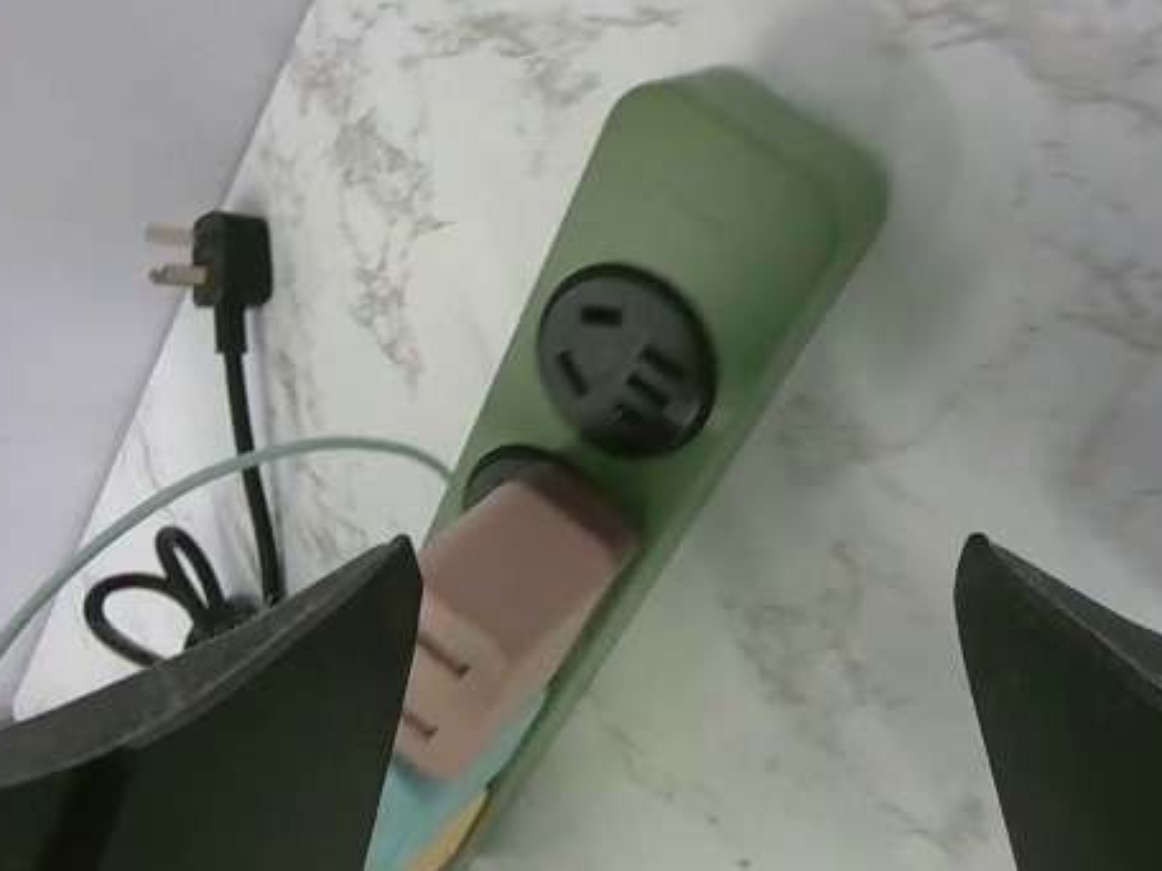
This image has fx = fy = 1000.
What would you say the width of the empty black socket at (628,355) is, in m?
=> 0.036 m or so.
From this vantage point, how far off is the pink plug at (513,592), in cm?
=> 17.1 cm, roughly.
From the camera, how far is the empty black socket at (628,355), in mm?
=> The empty black socket at (628,355) sits about 175 mm away.
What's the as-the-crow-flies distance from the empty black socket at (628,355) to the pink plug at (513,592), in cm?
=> Close to 4.5 cm.
